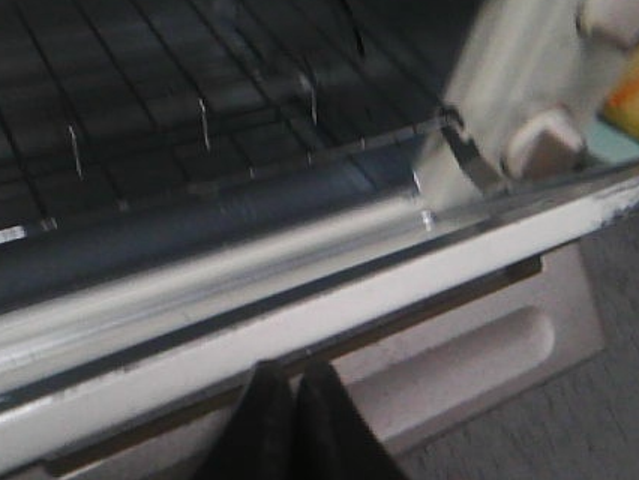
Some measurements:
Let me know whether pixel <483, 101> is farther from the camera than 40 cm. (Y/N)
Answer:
N.
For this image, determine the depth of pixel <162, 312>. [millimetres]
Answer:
I'd estimate 232 mm.
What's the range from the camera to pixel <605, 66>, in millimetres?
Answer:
I'd estimate 275 mm.
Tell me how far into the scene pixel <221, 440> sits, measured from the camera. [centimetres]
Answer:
It's 8.9 cm away.
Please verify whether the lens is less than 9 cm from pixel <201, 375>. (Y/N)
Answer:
N.
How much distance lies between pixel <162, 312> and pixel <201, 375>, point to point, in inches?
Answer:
Best guess: 2.7 in.
